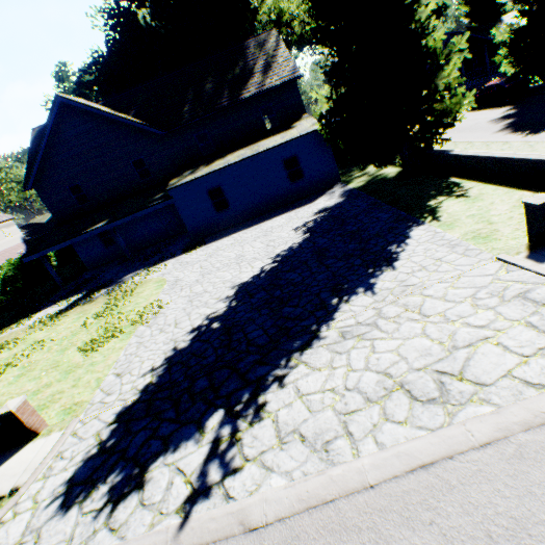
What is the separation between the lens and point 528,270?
603cm

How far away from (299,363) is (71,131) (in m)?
25.3

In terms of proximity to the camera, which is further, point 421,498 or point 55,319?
point 55,319

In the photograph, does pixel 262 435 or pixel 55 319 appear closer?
pixel 262 435

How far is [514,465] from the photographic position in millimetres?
3435

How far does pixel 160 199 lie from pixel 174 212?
501 centimetres

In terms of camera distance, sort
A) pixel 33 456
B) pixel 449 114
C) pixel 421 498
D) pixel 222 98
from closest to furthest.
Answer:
pixel 421 498, pixel 33 456, pixel 449 114, pixel 222 98

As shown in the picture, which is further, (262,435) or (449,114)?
(449,114)

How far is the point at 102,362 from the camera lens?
10.3 m

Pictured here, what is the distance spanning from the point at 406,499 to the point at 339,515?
2.52 ft

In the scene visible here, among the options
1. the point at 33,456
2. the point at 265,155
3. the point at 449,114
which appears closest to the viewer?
the point at 33,456

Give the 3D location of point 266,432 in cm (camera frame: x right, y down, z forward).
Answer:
(-7, 246, 521)

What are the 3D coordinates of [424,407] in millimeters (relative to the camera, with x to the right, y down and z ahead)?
(2108, 1850, 4475)

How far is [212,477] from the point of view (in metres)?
4.92

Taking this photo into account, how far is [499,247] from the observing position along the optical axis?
7216 millimetres

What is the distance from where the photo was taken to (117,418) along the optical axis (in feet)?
24.0

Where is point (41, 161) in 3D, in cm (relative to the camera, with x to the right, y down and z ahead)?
(-1613, -781, 2445)

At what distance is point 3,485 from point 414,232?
1107 cm

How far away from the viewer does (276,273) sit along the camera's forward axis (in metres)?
11.2

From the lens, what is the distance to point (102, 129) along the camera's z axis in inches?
937

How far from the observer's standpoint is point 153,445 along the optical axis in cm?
602

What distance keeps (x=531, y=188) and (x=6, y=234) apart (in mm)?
62509

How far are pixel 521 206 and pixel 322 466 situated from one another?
8.51 metres
